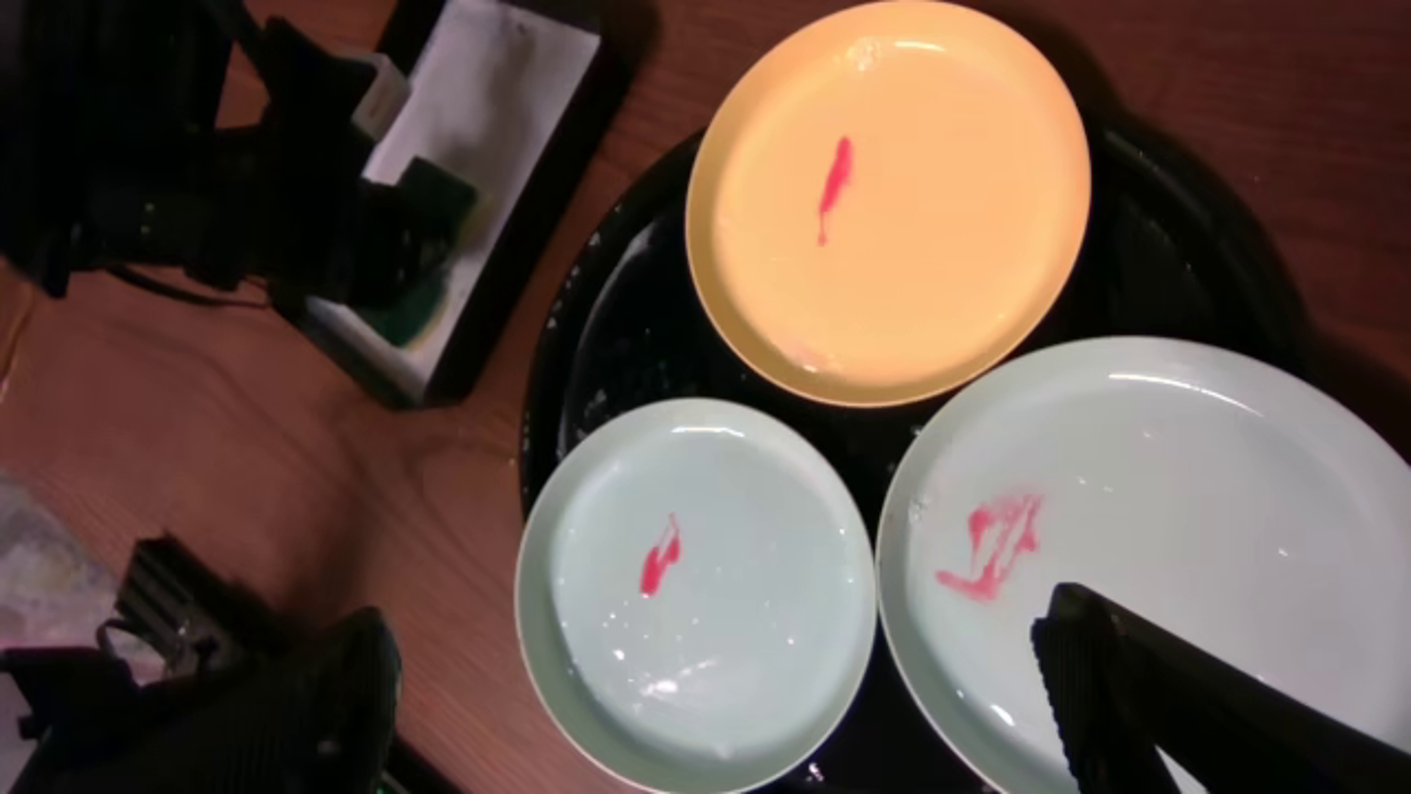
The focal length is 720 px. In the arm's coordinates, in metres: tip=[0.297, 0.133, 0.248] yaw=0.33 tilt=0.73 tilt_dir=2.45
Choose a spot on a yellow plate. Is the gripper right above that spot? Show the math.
Yellow plate: at (894, 199)
Where the gripper would land: (939, 563)
Error right in the image ~ -0.011 m
Error up in the image ~ 0.169 m
Image right, in the arm's axes = (cos(yaw), sin(yaw)) = (cos(0.33), sin(0.33)) = (0.946, 0.324)
Image up, in the arm's axes = (-sin(yaw), cos(yaw)) = (-0.324, 0.946)
Move = error right * image right + error up * image up = -0.011 * (0.946, 0.324) + 0.169 * (-0.324, 0.946) = (-0.065, 0.156) m
Target = tip + move = (0.297, 0.133) + (-0.065, 0.156) = (0.232, 0.289) m
Length of the move = sqrt((-0.065)**2 + 0.156**2) = 0.169 m
Lined up (within 0.02 m)? 0.169 >= 0.02, so no
